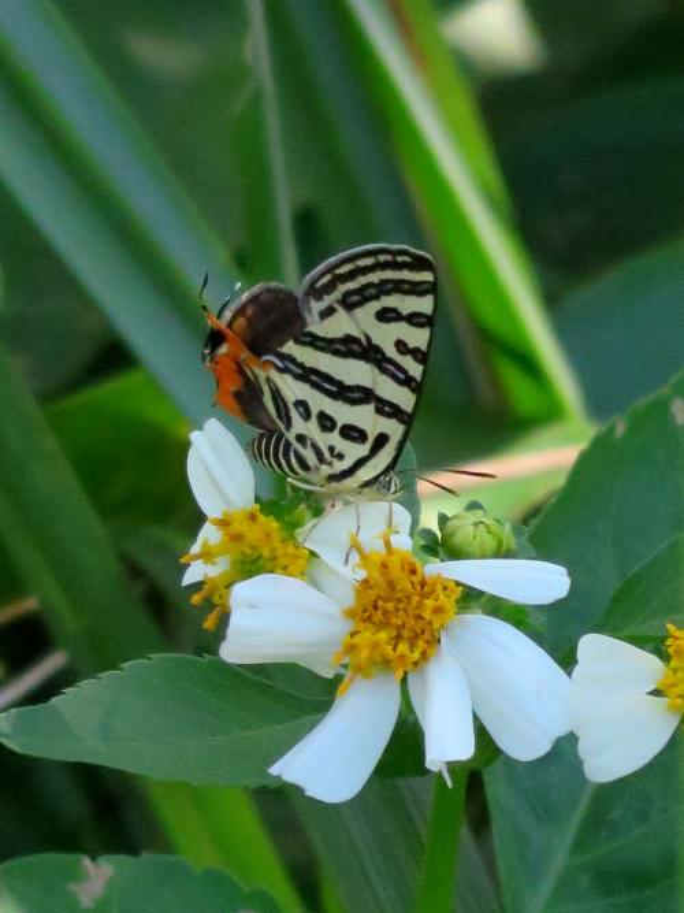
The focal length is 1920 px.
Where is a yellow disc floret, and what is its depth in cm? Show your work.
Pixel: (394, 615)
Opposite edges: (342, 693), (415, 559)
Size in pixels = √((415 - 342)² + (693 - 559)²) = 153 px
Physical size ≈ 1.2 cm
Distance = focal length × physical size / size in pixels = 1920 × 1.2 / 153 = 15.1 cm
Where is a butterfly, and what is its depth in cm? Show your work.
Pixel: (330, 367)
Opposite edges: (278, 471), (393, 247)
Size in pixels = √((393 - 278)² + (471 - 247)²) = 252 px
Physical size ≈ 2.3 cm
Distance = focal length × physical size / size in pixels = 1920 × 2.3 / 252 = 17.5 cm
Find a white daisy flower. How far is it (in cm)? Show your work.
Pixel: (396, 648)
Opposite edges: (223, 642), (565, 675)
Size in pixels = √((565 - 223)² + (675 - 642)²) = 344 px
Physical size ≈ 2.7 cm
Distance = focal length × physical size / size in pixels = 1920 × 2.7 / 344 = 15.1 cm
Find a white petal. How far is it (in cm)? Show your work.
Pixel: (510, 685)
Opposite edges: (464, 615), (550, 746)
Size in pixels = √((550 - 464)² + (746 - 615)²) = 157 px
Physical size ≈ 1.2 cm
Distance = focal length × physical size / size in pixels = 1920 × 1.2 / 157 = 14.7 cm
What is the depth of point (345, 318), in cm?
17.1
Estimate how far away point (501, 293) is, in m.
0.246
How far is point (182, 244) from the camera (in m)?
0.205
